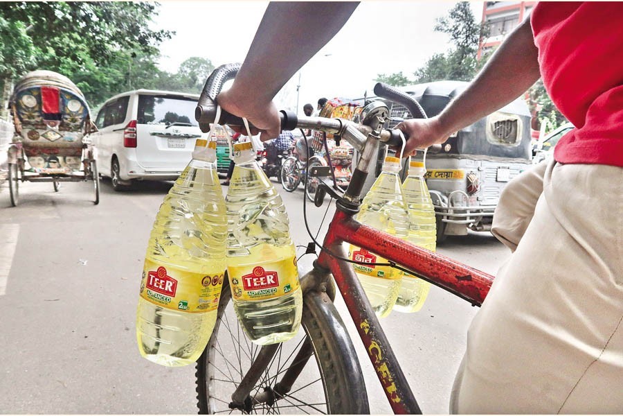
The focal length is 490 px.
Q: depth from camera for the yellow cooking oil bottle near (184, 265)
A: 70 cm
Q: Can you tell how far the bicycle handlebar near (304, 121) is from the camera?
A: 77 cm
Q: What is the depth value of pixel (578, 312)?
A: 52 cm
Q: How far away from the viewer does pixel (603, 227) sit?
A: 51 cm
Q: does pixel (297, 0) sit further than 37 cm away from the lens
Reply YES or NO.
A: YES
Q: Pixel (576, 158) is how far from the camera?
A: 54 cm
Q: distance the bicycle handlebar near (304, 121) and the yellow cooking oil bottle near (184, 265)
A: 29 cm
